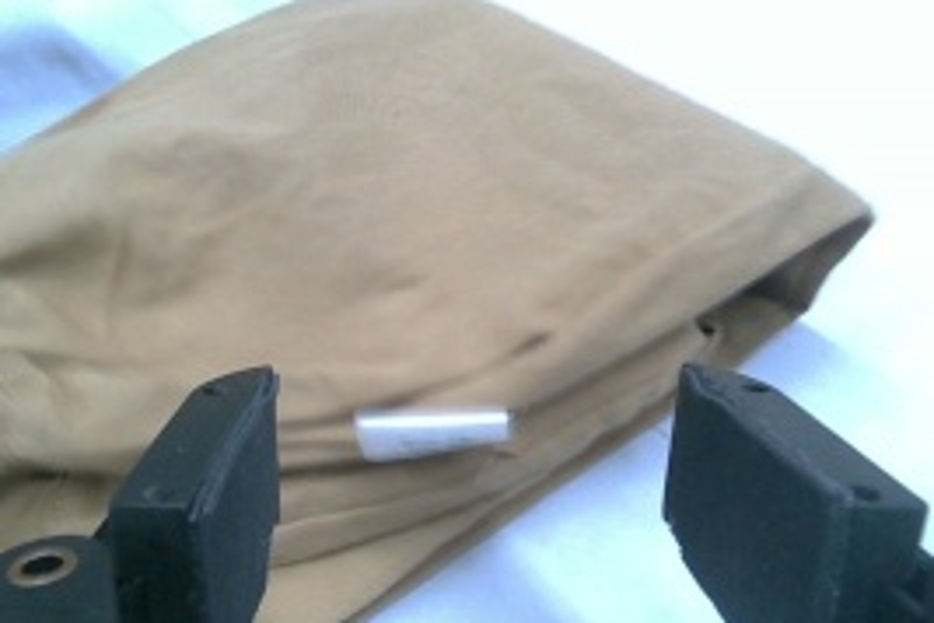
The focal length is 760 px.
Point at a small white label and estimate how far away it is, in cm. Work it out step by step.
Pixel: (428, 428)
Edge pixels: (358, 437), (515, 427)
Size in the image = √((515 - 358)² + (437 - 427)²) = 157 px
Physical size ≈ 3.1 cm
Distance from the camera = focal length · physical size / size in the image = 760 · 3.1 / 157 = 15.0 cm
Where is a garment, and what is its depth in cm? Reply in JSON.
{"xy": [330, 236], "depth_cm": 17.8}
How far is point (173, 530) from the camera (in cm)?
6.7
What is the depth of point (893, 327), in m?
0.177
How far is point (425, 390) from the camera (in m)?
0.153
